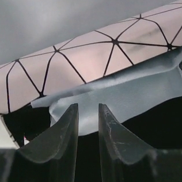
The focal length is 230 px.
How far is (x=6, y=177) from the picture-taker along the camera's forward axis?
0.037m

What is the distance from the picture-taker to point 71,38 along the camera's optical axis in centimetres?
14.8

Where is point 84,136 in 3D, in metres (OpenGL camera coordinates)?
(-0.005, -0.034, -0.175)

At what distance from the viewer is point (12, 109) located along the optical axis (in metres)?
0.126

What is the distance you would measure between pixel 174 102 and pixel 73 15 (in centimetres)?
10.2

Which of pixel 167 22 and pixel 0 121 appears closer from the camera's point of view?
pixel 167 22

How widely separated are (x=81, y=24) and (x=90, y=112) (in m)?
0.063

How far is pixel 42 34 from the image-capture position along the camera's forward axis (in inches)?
5.60

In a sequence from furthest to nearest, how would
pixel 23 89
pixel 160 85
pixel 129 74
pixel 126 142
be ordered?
1. pixel 160 85
2. pixel 129 74
3. pixel 23 89
4. pixel 126 142

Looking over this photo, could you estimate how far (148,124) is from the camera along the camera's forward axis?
0.577 ft

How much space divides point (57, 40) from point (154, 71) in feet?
0.224

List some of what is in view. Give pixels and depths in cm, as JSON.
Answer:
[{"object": "light-blue cloth", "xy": [134, 92], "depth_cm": 17.1}]

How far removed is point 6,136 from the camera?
0.170 m

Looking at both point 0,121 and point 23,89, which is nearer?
point 23,89

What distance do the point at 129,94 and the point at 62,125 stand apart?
0.078 metres

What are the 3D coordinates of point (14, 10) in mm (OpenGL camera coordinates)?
(-46, 48, -132)

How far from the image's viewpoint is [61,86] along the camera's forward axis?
5.11 inches

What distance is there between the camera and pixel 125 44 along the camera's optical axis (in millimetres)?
132
